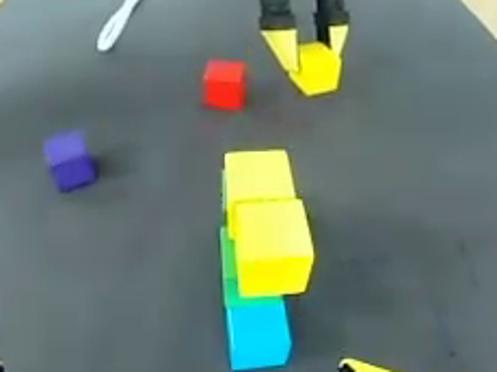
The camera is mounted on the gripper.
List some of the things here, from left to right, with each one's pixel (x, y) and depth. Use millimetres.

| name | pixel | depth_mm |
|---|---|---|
| purple cube | [72, 167] | 325 |
| red cube | [223, 81] | 366 |
| blue cube | [258, 329] | 221 |

